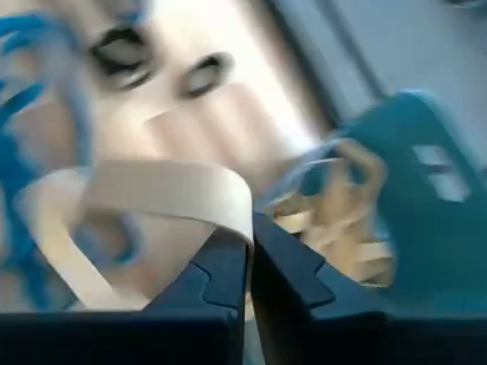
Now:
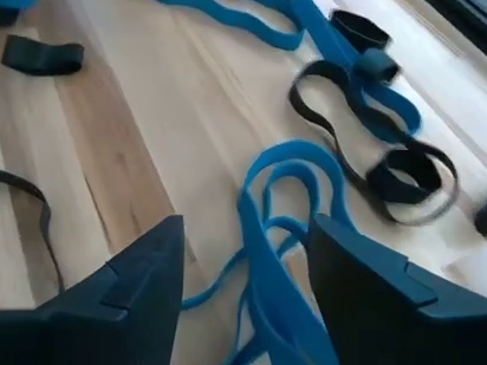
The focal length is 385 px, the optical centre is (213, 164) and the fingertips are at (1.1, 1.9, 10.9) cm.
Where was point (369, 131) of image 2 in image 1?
[101, 4]
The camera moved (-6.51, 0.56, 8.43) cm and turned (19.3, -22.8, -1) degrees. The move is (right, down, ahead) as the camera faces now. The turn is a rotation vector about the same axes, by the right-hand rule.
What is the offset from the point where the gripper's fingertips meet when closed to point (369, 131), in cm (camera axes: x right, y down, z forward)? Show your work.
Match in image 1: (101, 4)
Lens distortion: small
With the camera's turn undone = (101, 4) rotated by (-19.3, 22.8, 1) degrees = (263, 146)
Disparity in x = 263 − 369 = -106 px
Pixels from centre = 263 − 213 = 50 px
Depth = (focal length × move right − pixels from centre × move ahead) / disparity = (385 × (-6.51) − 50 × 8.43) / (-106) = (-2506.35 − 421.5) / (-106) = -2927.85 / (-106) = 27.6 cm
Right of the camera = (x − centre x) × depth / focal length = (369 − 213) × 27.6 / 385 = 11.2 cm
Down from the camera = (y − centre y) × depth / focal length = (131 − 164) × 27.6 / 385 = -2.4 cm
From the fingertips = (right, down, depth) − fingertips = (11.2, -2.4, 27.6) − (1.1, 1.9, 10.9) = (10.1, -4.3, 16.7) cm
Is that point where the fingertips would close? no
